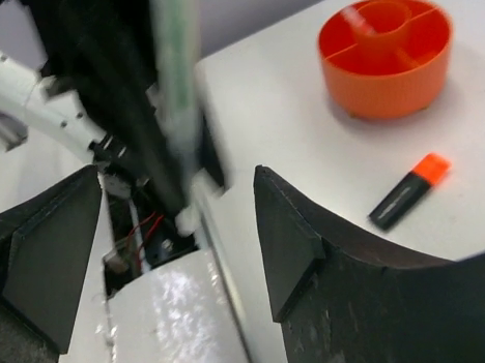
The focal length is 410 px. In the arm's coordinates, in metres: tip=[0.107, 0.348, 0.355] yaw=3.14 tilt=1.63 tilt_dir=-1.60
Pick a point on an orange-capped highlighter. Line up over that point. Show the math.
Orange-capped highlighter: pixel (432, 168)
Going straight down, the gripper lands at: (181, 183)
Offset right in the image ≈ 0.167 m
Offset up in the image ≈ 0.185 m
Image right, in the arm's axes = (cos(yaw), sin(yaw)) = (cos(3.14), sin(3.14)) = (-1.000, 0.002)
Image up, in the arm's axes = (-sin(yaw), cos(yaw)) = (-0.002, -1.000)
Move = offset right · image right + offset up · image up = 0.167 · (-1.000, 0.002) + 0.185 · (-0.002, -1.000) = (-0.167, -0.185) m
Target = tip + move = (0.107, 0.348) + (-0.167, -0.185) = (-0.060, 0.163) m
Length of the move = √((-0.167)² + (-0.185)²) = 0.249 m
Lined up before moving (within 0.02 m)? 0.249 ≥ 0.02, so no
